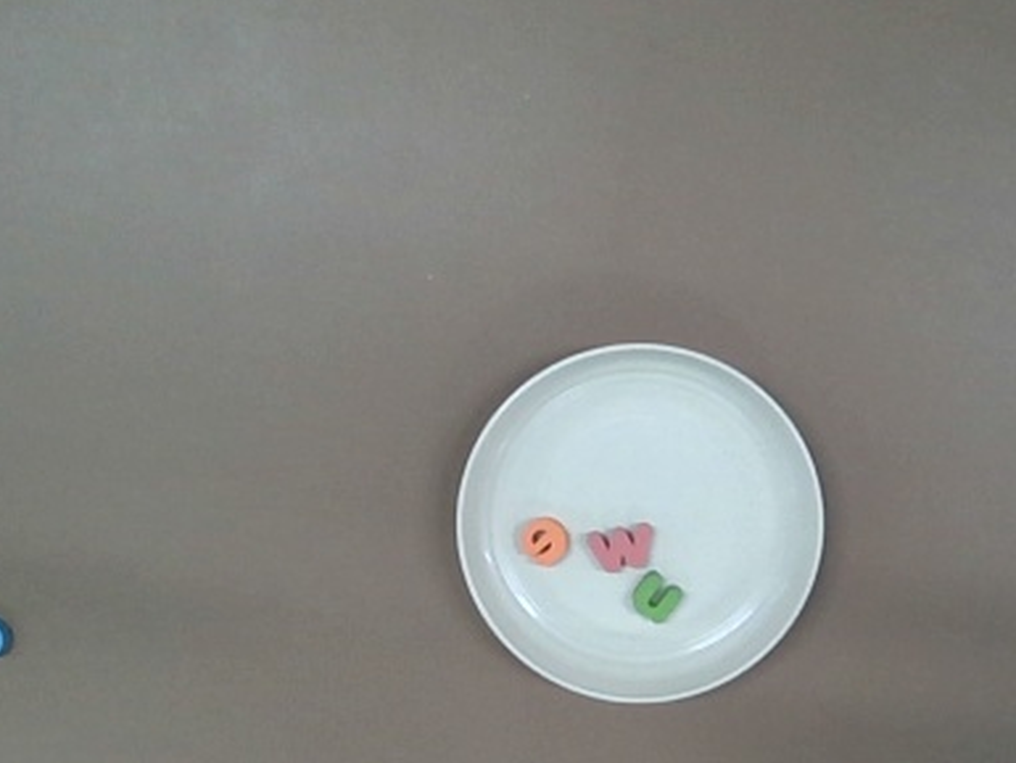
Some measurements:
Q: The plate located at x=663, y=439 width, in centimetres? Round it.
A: My estimate is 20 centimetres.
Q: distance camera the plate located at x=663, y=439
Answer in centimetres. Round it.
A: About 56 centimetres from the camera.
